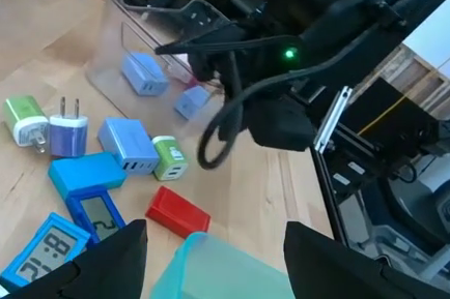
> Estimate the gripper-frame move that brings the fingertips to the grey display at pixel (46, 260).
left 10.7 cm, down 8.0 cm and forward 10.4 cm
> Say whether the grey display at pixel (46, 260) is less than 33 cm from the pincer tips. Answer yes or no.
yes
